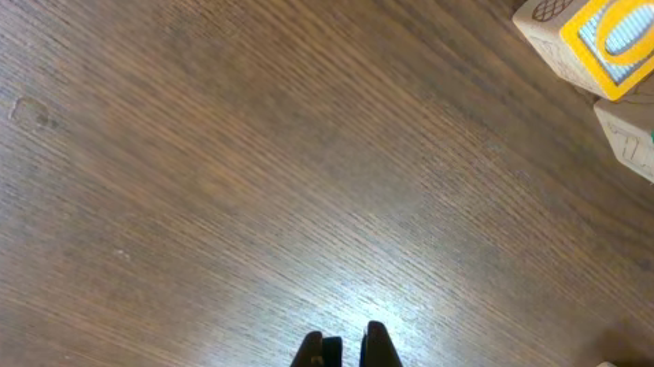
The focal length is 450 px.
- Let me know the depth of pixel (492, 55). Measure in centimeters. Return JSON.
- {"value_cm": 15.2}
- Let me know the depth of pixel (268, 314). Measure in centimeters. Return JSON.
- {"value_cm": 19.7}
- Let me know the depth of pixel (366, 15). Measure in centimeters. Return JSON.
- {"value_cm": 14.4}
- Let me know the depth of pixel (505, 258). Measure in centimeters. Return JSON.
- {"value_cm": 19.0}
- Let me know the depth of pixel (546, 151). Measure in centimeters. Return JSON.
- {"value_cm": 16.9}
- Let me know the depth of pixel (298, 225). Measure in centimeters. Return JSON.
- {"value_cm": 17.7}
